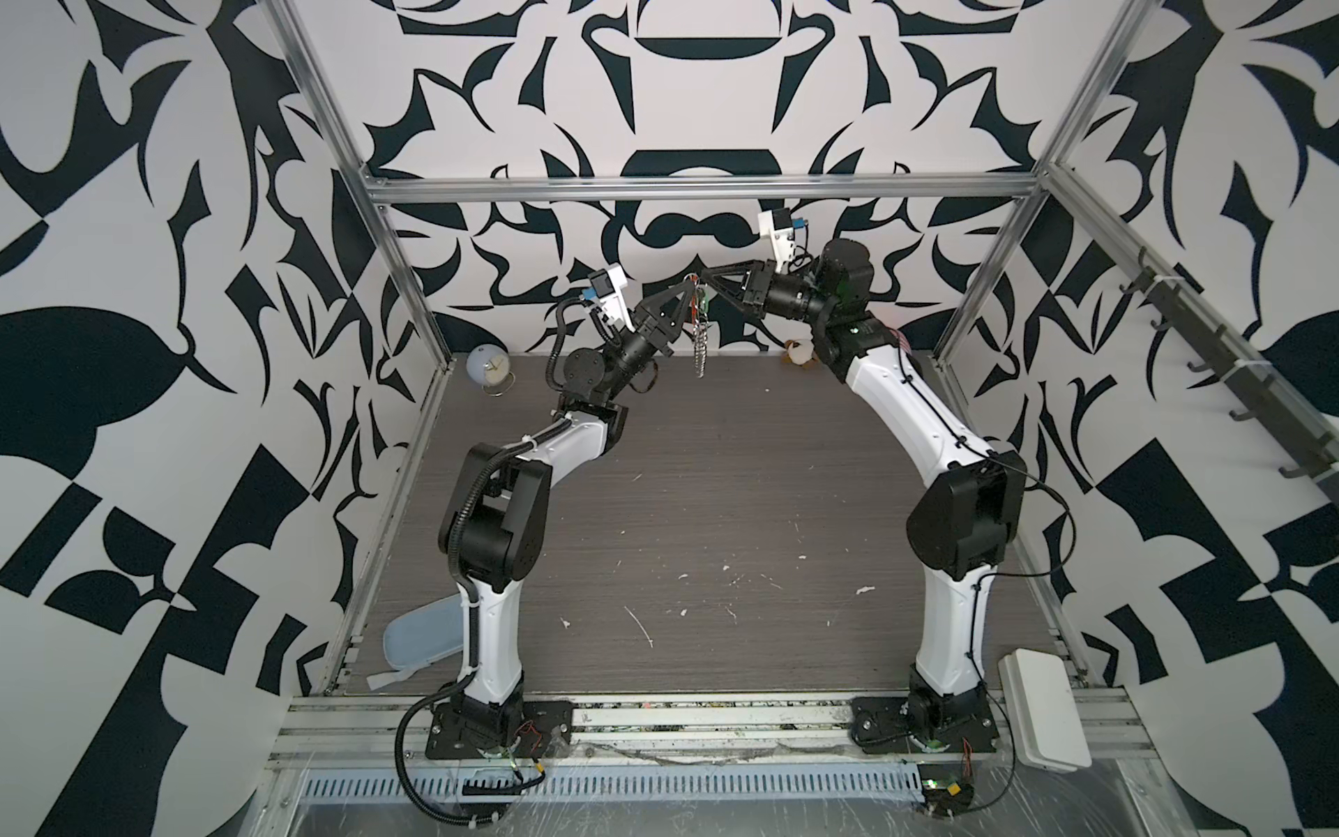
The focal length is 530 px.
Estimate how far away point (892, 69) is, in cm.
82.9
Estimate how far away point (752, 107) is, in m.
0.873
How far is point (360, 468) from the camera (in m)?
0.971
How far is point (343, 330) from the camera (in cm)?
91.9
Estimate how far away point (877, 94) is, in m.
0.857
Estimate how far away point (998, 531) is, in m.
0.558
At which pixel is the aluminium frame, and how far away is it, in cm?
(1012, 181), 96.8 cm
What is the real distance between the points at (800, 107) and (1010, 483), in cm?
67.8
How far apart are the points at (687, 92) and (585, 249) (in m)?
0.356
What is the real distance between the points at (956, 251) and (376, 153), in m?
1.119
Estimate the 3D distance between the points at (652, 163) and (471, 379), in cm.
57.2
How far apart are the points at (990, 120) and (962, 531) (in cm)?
74.1
